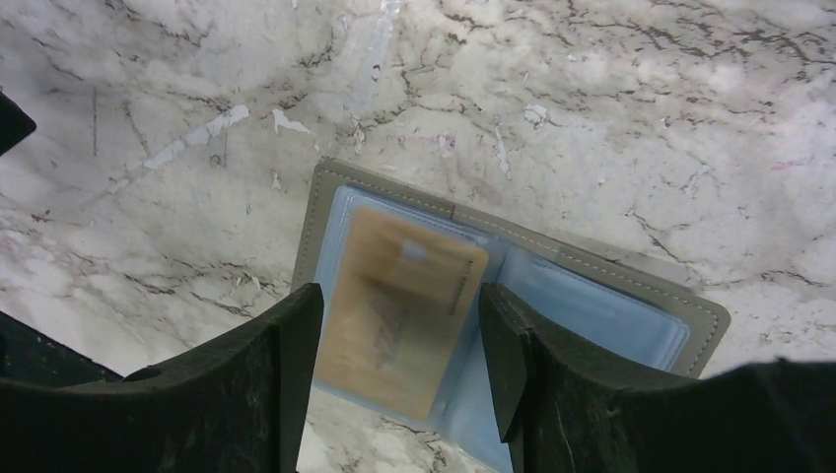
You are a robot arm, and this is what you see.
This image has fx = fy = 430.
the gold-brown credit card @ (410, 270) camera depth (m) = 0.166
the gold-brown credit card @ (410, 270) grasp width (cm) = 5.4
